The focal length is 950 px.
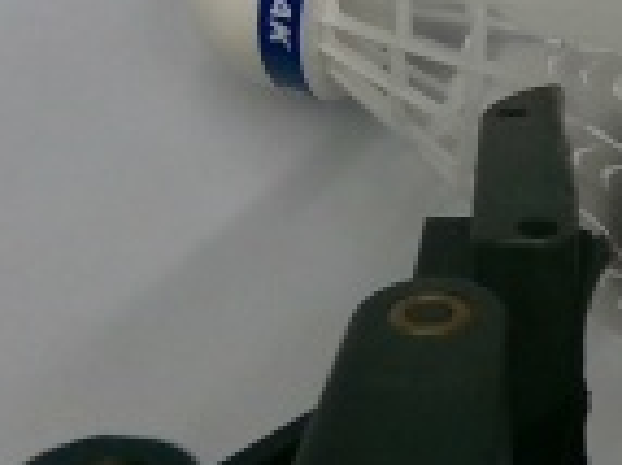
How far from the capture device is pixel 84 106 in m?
0.150

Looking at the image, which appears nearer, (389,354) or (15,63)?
(389,354)

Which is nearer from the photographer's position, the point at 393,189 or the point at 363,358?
the point at 363,358

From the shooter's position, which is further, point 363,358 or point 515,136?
point 515,136

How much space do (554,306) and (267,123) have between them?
0.250ft

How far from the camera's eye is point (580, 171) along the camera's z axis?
0.341ft

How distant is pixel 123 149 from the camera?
149 mm

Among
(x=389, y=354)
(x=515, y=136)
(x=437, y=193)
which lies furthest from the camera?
(x=437, y=193)

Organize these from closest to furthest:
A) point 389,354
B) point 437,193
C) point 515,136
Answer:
point 389,354, point 515,136, point 437,193

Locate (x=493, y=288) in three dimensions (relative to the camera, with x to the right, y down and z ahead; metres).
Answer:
(0.016, 0.005, 0.079)

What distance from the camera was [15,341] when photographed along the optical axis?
0.492ft

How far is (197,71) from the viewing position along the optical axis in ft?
0.486

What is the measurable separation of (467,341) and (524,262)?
0.011 metres

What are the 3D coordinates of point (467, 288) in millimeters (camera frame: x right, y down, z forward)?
(13, 5, 77)

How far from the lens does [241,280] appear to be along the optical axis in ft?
0.477

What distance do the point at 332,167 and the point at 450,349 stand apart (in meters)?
0.076

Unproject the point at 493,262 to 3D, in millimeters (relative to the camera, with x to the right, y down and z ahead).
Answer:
(15, 3, 79)

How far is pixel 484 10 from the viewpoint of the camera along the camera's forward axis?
0.108m

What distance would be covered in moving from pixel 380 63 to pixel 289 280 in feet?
0.143

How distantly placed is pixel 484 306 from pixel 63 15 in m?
0.099

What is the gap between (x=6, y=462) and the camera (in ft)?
0.489

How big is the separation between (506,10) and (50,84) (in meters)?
0.074

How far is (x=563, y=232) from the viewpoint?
0.079 metres
